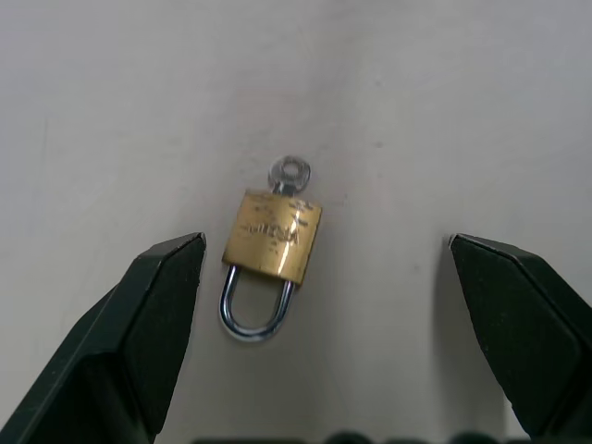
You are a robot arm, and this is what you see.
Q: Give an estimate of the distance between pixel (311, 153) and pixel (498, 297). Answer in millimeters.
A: around 64 millimeters
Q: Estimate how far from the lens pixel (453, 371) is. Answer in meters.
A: around 0.091 meters
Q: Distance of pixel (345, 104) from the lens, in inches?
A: around 4.6 inches
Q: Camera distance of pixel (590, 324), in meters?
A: around 0.061 meters
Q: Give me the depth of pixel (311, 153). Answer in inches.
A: around 4.4 inches
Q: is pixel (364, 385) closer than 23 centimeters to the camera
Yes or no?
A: yes
